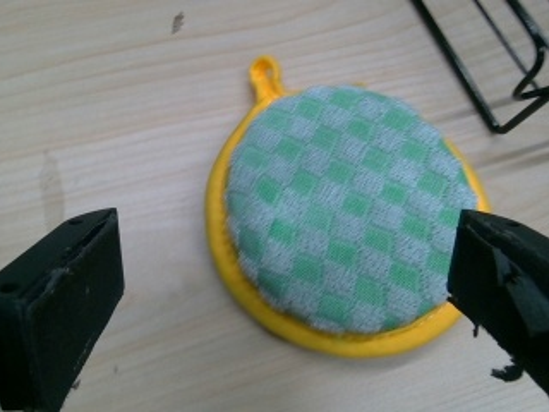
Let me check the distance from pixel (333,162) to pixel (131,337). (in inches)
Approximately 4.5 inches.
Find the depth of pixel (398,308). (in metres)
Somewhere near 0.140 metres.
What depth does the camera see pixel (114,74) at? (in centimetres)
Depth: 19.7 centimetres.
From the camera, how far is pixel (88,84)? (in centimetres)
Maybe 19.4 centimetres.
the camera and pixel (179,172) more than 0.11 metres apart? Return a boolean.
True
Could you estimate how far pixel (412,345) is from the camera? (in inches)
Somewhere near 5.8 inches.
